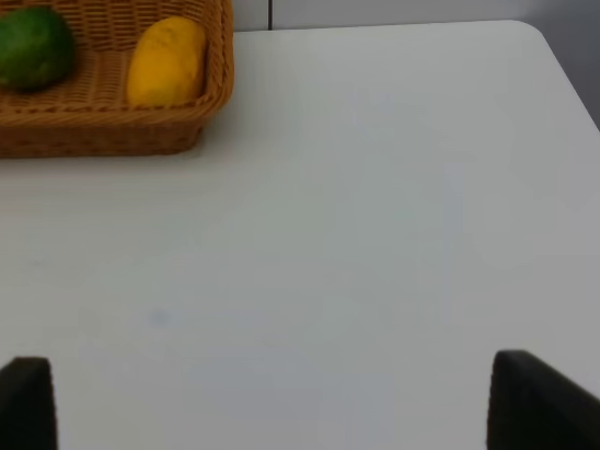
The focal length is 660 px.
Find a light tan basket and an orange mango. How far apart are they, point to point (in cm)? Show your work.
Light tan basket: at (68, 136), depth ≈ 50.2 cm
Orange mango: at (165, 60), depth ≈ 51.6 cm
Difference across the image ≈ 9.4 cm
Depth difference = 51.6 - 50.2 = 1.4 cm
Distance = √(difference across the image² + depth difference²) = √(9.4² + 1.4²) = 9.5 cm
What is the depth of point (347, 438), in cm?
37.0
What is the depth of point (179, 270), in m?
0.455
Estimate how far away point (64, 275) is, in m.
0.454
